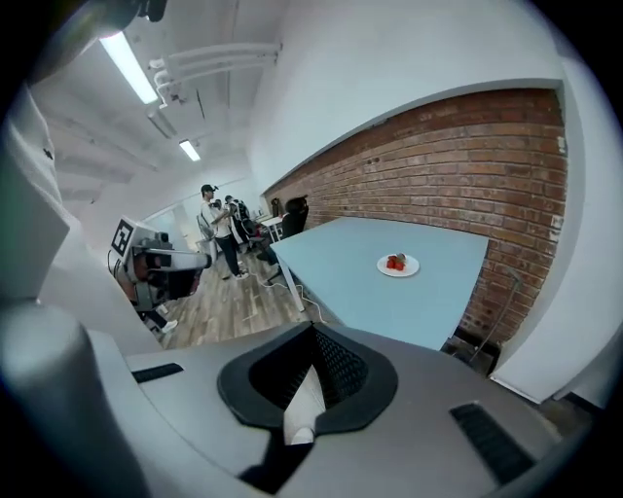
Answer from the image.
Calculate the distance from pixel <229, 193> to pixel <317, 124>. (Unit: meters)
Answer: 4.023m
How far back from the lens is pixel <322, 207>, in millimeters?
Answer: 1792mm
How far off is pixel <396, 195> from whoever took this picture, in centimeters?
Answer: 88.3cm
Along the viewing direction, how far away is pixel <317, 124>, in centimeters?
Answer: 104.3cm
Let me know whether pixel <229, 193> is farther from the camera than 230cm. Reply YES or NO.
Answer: YES
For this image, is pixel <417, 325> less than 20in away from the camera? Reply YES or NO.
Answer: YES
